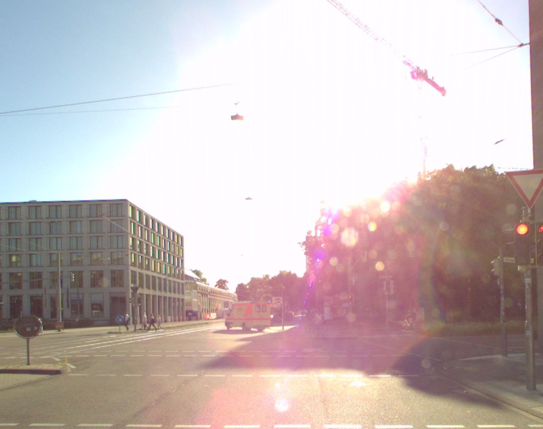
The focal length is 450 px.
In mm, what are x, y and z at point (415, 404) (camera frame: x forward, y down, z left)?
(7138, 3168, -2490)

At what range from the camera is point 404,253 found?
138ft

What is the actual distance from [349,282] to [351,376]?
98.5 feet

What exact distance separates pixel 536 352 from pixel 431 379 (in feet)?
19.6

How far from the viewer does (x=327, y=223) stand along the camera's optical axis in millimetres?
51307

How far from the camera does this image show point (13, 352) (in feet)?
65.1

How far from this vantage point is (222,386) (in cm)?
908

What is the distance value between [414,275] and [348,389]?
37.2 metres

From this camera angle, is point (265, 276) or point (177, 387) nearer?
point (177, 387)

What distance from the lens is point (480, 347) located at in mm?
16774

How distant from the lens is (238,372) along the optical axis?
1144 cm

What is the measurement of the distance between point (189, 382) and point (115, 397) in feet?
6.84

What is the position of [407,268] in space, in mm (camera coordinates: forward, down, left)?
(42109, 4985, -13100)

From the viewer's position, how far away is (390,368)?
39.3ft

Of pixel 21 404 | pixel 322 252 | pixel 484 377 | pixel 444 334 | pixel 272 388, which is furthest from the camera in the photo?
pixel 322 252

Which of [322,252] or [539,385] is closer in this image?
[539,385]

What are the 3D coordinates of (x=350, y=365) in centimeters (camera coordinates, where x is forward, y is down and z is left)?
(1274, 438, -238)

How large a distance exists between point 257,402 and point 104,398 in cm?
288

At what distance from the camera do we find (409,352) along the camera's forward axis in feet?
52.6

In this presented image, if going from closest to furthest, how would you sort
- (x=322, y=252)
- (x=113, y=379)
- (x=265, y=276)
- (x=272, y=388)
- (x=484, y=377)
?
(x=272, y=388) < (x=484, y=377) < (x=113, y=379) < (x=322, y=252) < (x=265, y=276)

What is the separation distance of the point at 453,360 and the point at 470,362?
0.82m

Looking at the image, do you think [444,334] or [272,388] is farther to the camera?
[444,334]

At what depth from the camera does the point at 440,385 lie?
8.91 metres
